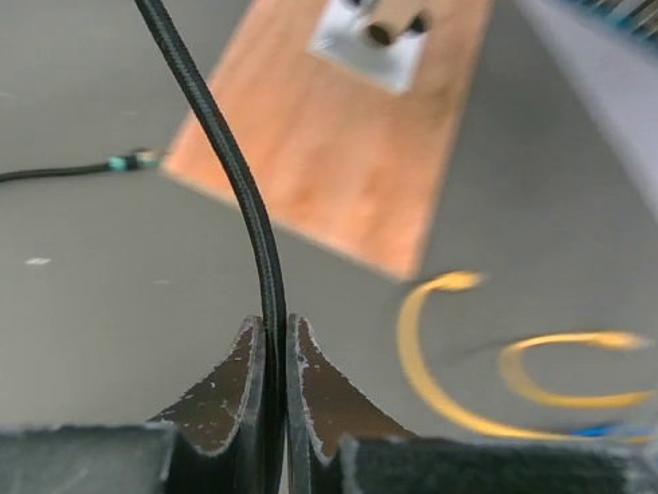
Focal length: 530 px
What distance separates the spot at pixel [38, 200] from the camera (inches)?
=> Close to 15.0 in.
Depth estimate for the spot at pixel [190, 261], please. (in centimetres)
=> 40.1 cm.
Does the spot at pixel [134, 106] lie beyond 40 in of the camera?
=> nope
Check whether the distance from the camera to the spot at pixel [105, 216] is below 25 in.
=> yep
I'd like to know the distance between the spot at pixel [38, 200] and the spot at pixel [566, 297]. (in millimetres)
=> roughly 461 mm
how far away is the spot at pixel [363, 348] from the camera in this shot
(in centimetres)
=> It's 42.2 cm away.
